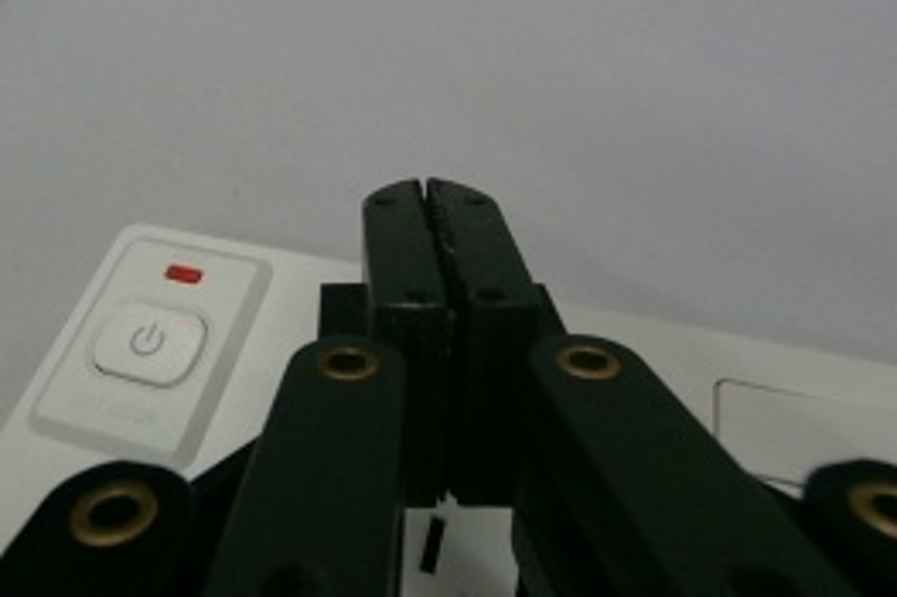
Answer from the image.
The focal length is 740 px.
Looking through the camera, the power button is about 5 in away.
